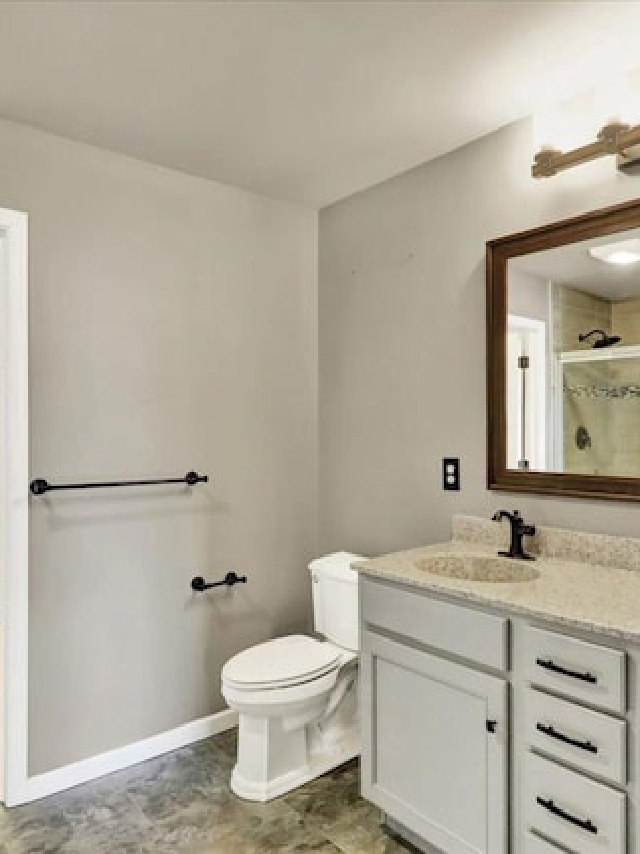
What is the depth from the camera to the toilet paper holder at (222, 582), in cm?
269.1
